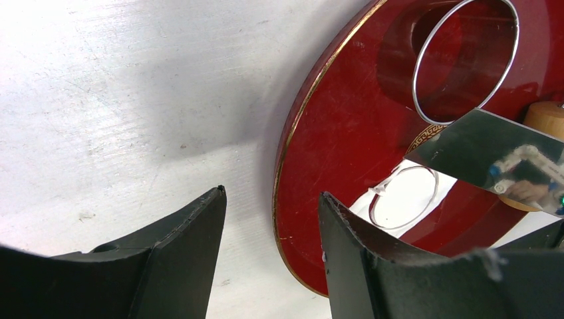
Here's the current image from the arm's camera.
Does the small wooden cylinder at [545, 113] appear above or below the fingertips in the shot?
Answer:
above
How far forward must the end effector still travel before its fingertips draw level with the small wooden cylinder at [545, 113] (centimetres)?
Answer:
9.8
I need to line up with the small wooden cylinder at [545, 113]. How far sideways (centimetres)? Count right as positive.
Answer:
+21.9
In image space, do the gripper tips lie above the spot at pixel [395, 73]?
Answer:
no
